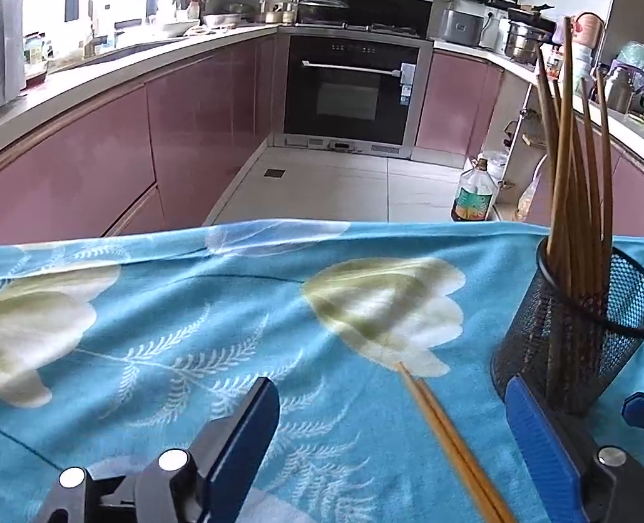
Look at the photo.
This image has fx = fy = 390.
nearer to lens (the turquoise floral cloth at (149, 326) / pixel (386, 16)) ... turquoise floral cloth at (149, 326)
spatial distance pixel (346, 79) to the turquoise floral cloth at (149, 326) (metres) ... 2.18
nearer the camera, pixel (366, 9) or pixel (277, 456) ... pixel (277, 456)
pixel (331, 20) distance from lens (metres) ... 2.04
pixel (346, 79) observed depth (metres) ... 2.10
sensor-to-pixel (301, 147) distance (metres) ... 2.41
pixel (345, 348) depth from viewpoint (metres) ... 0.25
